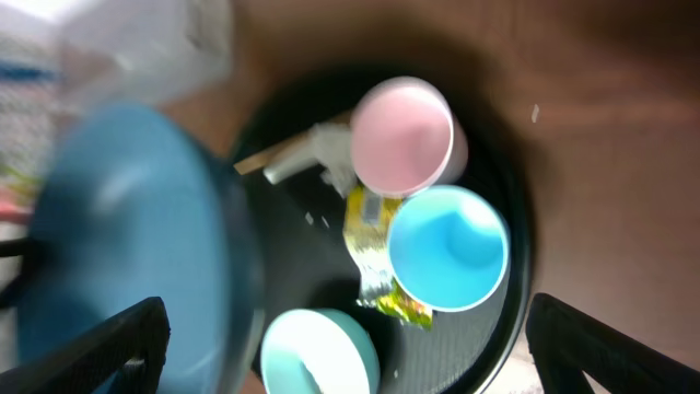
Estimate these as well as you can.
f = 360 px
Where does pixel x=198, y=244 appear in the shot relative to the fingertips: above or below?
Pixel x=198, y=244 appears above the fingertips in the shot.
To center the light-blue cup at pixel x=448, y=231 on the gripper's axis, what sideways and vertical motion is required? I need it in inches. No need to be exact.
The in-plane displacement from the gripper axis to the light-blue cup at pixel x=448, y=231 amounts to 3 inches right and 3 inches down.
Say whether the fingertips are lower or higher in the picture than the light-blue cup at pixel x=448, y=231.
In the picture, the fingertips appear lower than the light-blue cup at pixel x=448, y=231.
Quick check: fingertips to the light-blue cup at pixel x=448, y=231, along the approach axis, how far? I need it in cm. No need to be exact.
The light-blue cup at pixel x=448, y=231 lies ahead of the gripper tips, along the gripper axis, by 19 centimeters.
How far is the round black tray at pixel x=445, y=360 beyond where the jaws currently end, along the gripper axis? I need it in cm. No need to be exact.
Only counting the approach direction, the round black tray at pixel x=445, y=360 is forward of the fingertip plane by 14 centimeters.
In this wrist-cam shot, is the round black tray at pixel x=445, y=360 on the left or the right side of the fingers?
Measured against the claw, the round black tray at pixel x=445, y=360 lies right.
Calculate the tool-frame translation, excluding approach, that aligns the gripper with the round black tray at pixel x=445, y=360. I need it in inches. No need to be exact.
The alignment correction needed for the round black tray at pixel x=445, y=360 in the end effector's frame is 3 inches right and 7 inches down.
